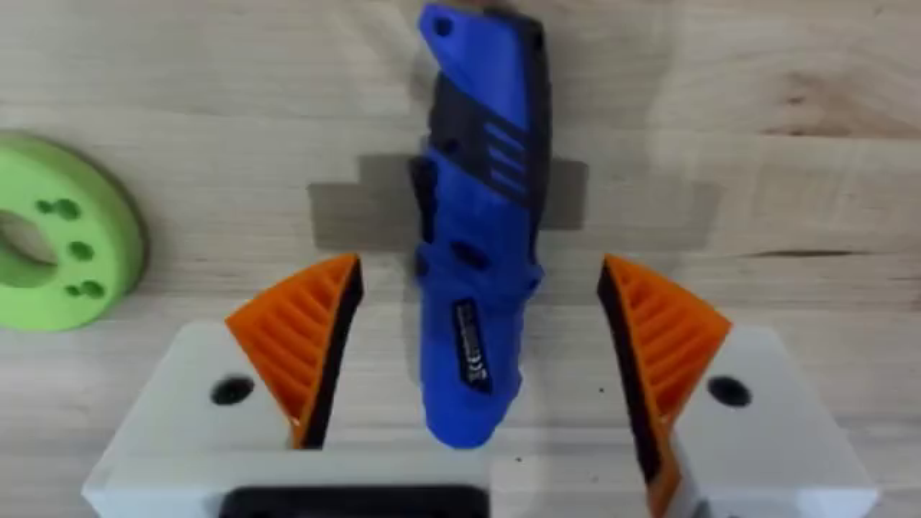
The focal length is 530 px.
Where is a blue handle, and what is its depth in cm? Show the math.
Location: (478, 171)
Edge pixels: (422, 224), (536, 232)
Size in the image = √((536 - 422)² + (232 - 224)²) = 114 px
Actual size ≈ 4.6 cm
Depth = focal length · actual size / size in the image = 530 · 4.6 / 114 = 21.4 cm
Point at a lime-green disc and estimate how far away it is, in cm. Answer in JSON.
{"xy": [59, 194], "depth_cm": 21.3}
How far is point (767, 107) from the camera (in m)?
0.230
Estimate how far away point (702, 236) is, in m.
0.257
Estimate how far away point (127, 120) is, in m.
0.221
